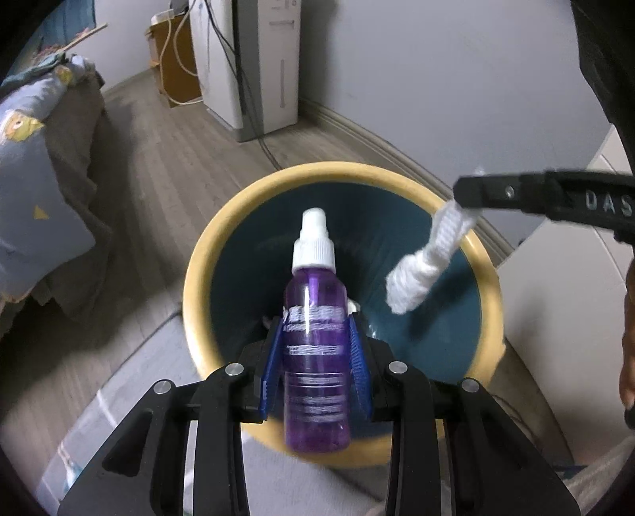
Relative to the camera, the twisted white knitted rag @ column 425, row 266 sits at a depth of 15.4cm.
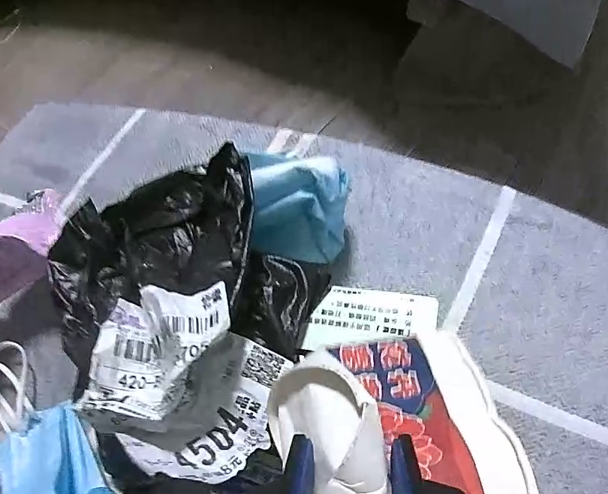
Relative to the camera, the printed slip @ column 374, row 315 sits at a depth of 18.6cm.
